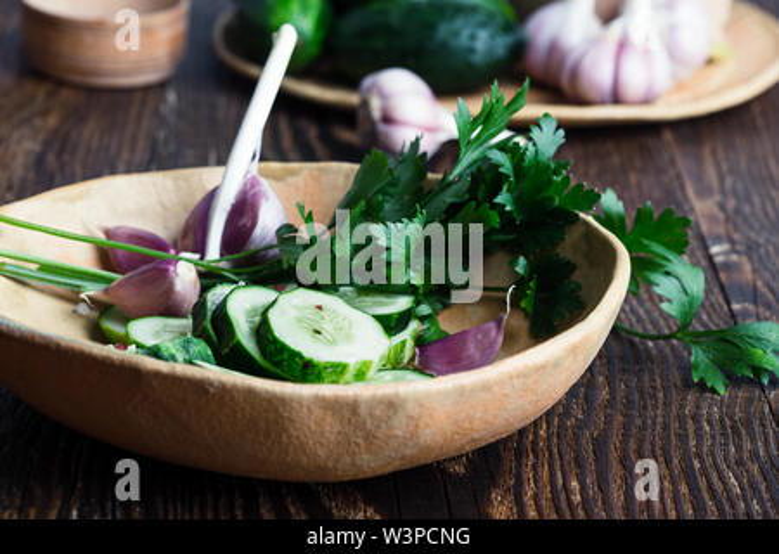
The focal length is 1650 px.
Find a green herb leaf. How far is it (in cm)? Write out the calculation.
Location: (643, 234)
Endpoints: (601, 203), (682, 253)
Span in pixels = √((682 - 601)² + (253 - 203)²) = 95 px
Physical span ≈ 3.4 cm
Depth = focal length · physical span / span in pixels = 1650 · 3.4 / 95 = 59.1 cm
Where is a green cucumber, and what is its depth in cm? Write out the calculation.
Location: (321, 338)
Endpoints: (260, 324), (385, 354)
Span in pixels = √((385 - 260)² + (354 - 324)²) = 129 px
Physical span ≈ 3.9 cm
Depth = focal length · physical span / span in pixels = 1650 · 3.9 / 129 = 49.9 cm
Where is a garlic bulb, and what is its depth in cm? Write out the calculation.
Location: (402, 113)
Endpoints: (360, 92), (456, 137)
Span in pixels = √((456 - 360)² + (137 - 92)²) = 106 px
Physical span ≈ 4.7 cm
Depth = focal length · physical span / span in pixels = 1650 · 4.7 / 106 = 73.2 cm
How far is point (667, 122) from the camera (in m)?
0.815
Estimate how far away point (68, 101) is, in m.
0.821
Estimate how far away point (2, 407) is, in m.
0.542
